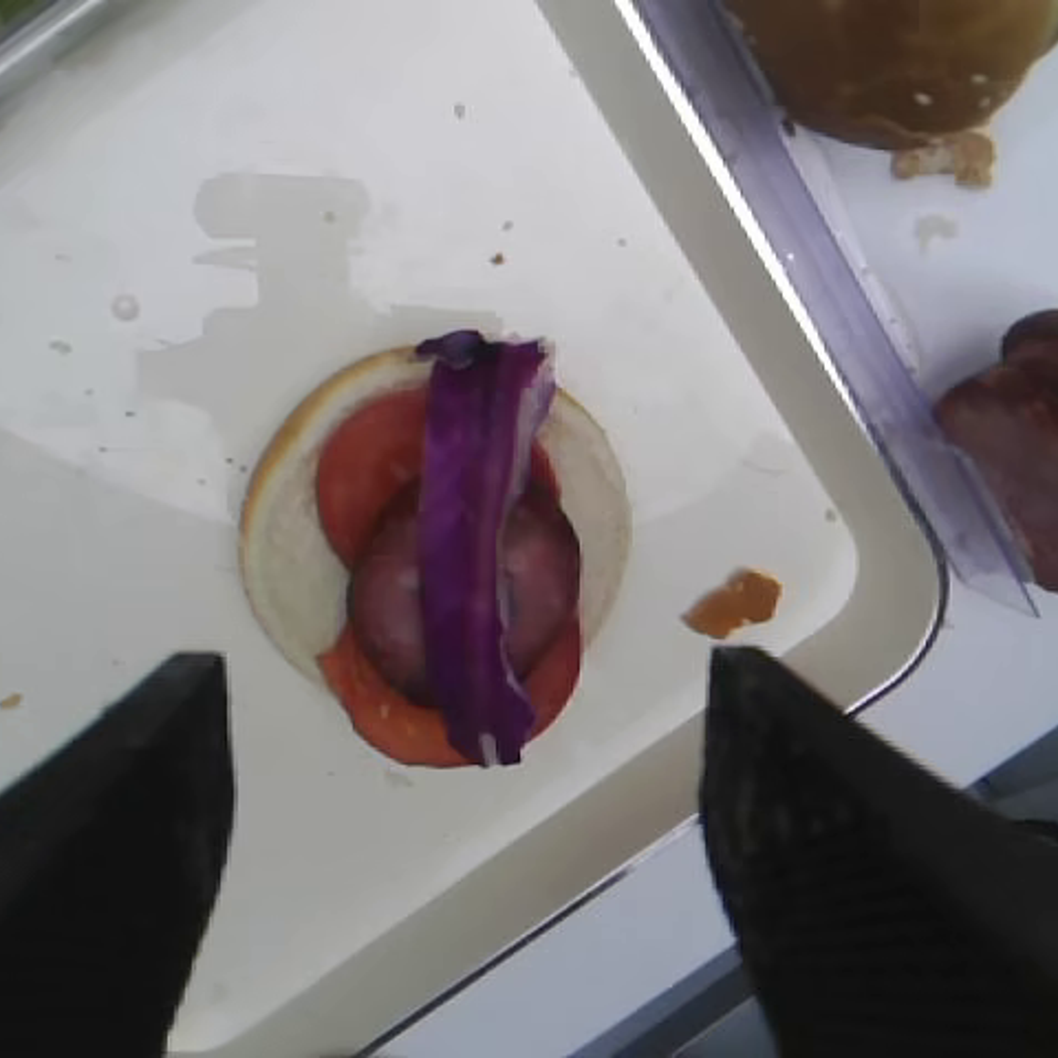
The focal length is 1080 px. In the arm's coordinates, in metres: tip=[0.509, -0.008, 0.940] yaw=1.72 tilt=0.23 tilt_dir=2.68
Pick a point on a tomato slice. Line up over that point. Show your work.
Tomato slice: pixel (369, 461)
Spot straight below the gripper: (392, 513)
Offset right in the picture ≈ -0.005 m
Offset up in the picture ≈ 0.010 m
Picture right, in the arm's axes = (cos(yaw), sin(yaw)) = (cos(1.72), sin(1.72)) = (-0.149, 0.989)
Picture up, in the arm's axes = (-sin(yaw), cos(yaw)) = (-0.989, -0.149)
Move = offset right × picture right + offset up × picture up = -0.005 × (-0.149, 0.989) + 0.010 × (-0.989, -0.149) = (-0.009, -0.006) m
Target = tip + move = (0.509, -0.008) + (-0.009, -0.006) = (0.500, -0.014) m
Distance to move = √((-0.009)² + (-0.006)²) = 0.011 m
Already lined up (within 0.02 m)? 0.011 < 0.02, so yes
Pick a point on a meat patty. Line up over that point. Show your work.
Meat patty: pixel (541, 560)
Spot straight below the gripper: (392, 513)
Offset right in the picture ≈ 0.031 m
Offset up in the picture ≈ -0.010 m
Picture right, in the arm's axes = (cos(yaw), sin(yaw)) = (cos(1.72), sin(1.72)) = (-0.149, 0.989)
Picture up, in the arm's axes = (-sin(yaw), cos(yaw)) = (-0.989, -0.149)
Move = offset right × picture right + offset up × picture up = 0.031 × (-0.149, 0.989) + (-0.010) × (-0.989, -0.149) = (0.005, 0.032) m
Target = tip + move = (0.509, -0.008) + (0.005, 0.032) = (0.514, 0.024) m
Distance to move = √(0.005² + 0.032²) = 0.032 m
Already lined up (within 0.02 m)? 0.032 ≥ 0.02, so no
